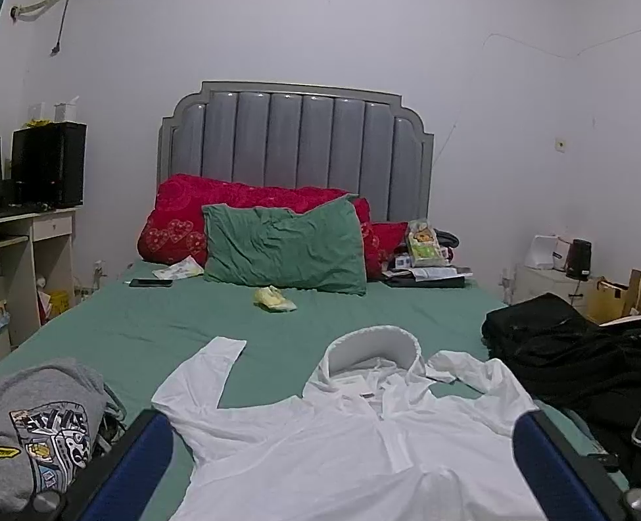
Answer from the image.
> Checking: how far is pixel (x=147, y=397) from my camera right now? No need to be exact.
0.69 meters
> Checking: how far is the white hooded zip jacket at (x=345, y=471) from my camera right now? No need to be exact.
0.52 meters
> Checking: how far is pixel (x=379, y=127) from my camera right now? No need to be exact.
2.20 meters
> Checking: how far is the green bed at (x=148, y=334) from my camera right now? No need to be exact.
0.98 meters
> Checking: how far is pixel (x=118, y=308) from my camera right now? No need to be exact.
1.15 meters
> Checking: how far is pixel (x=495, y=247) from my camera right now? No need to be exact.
2.53 meters
